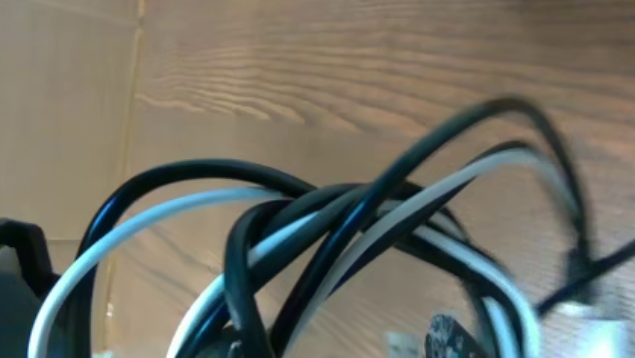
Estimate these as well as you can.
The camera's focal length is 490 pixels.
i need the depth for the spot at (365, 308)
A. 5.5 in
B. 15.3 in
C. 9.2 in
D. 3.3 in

B

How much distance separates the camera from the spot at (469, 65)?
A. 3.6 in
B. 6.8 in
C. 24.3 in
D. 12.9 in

D

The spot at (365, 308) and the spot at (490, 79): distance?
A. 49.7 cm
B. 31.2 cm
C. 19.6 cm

C

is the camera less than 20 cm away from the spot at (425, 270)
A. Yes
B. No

B

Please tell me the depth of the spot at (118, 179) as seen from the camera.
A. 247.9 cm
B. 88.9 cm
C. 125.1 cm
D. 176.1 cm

B

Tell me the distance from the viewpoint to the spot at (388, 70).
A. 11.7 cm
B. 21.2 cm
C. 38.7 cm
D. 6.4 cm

C

